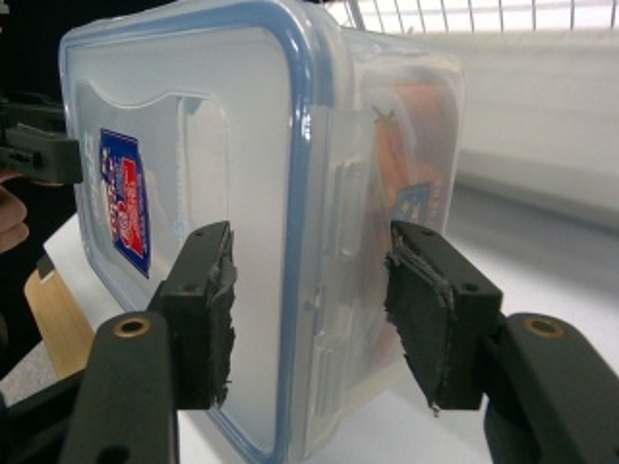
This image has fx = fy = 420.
Pixel <442, 271>: more than 0.035 m from the lens or not? yes
How much distance separates the camera from pixel <422, 426>? No need to be exact. Reply in plain English. Roughly 0.21 m.
Which is the more distant of pixel <171, 113> and pixel <442, 43>? Reply in plain English. The farther one is pixel <442, 43>.
